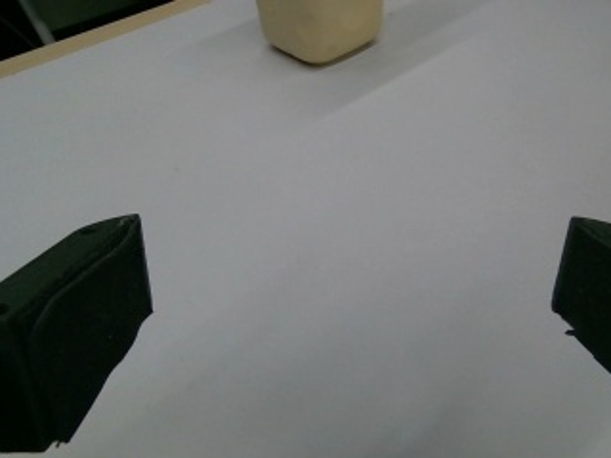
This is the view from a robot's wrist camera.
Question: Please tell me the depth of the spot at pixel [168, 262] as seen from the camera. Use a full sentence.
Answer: Relative to the camera, the spot at pixel [168, 262] sits at a depth of 21.1 centimetres.

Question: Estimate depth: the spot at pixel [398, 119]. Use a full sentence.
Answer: From the viewpoint of this photo, the spot at pixel [398, 119] is 27.2 centimetres away.

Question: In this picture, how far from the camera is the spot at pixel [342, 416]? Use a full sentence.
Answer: The spot at pixel [342, 416] sits 15.2 centimetres from the camera.

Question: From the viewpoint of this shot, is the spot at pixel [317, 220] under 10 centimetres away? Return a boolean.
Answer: False

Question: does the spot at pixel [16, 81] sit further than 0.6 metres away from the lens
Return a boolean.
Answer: False

